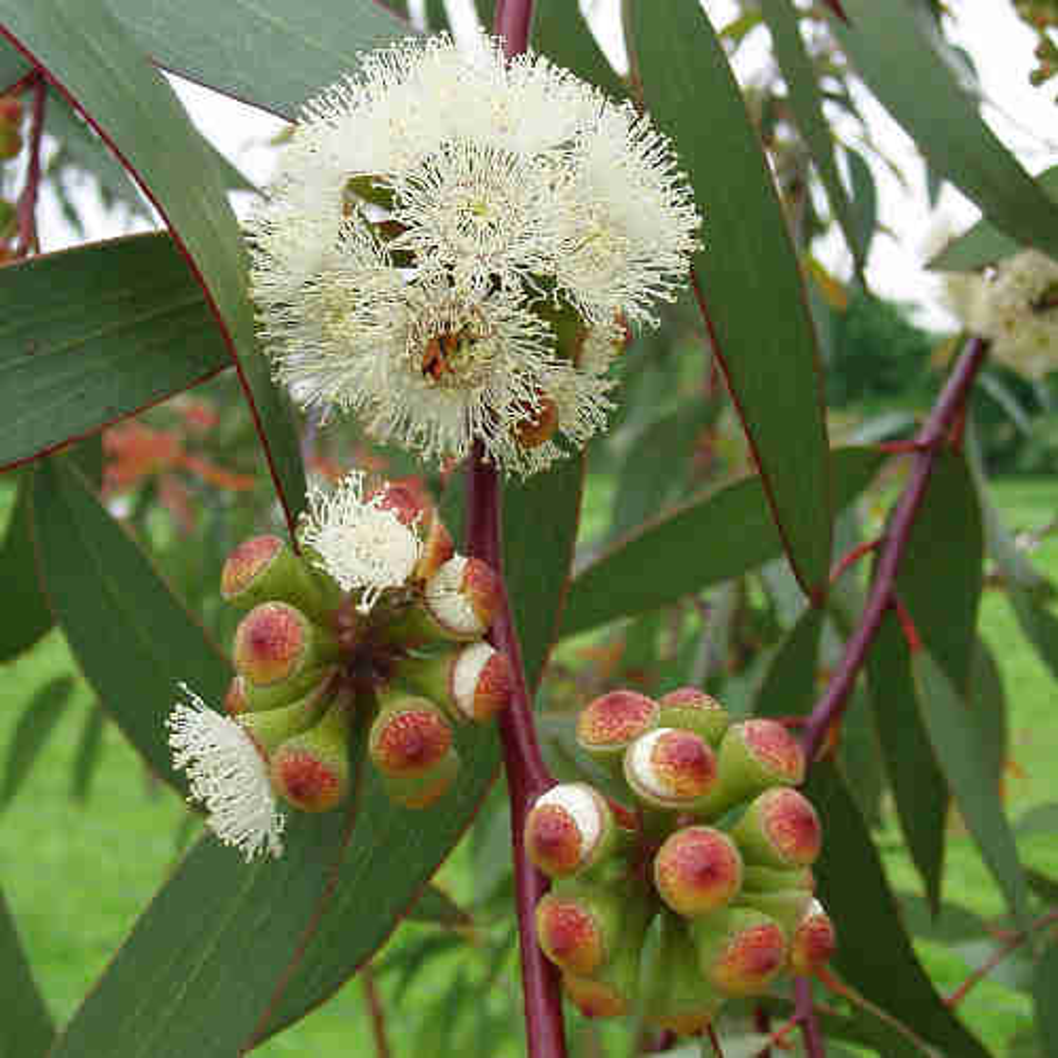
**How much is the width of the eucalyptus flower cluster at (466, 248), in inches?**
1.5 inches

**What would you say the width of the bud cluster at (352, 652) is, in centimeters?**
3.0 centimeters

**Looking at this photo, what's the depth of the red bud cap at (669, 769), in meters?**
0.159 meters

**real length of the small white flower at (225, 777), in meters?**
0.016 meters

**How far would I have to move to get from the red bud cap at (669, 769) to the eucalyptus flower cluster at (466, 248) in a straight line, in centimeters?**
4.5 centimeters

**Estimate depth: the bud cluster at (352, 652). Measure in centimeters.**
17.2 centimeters

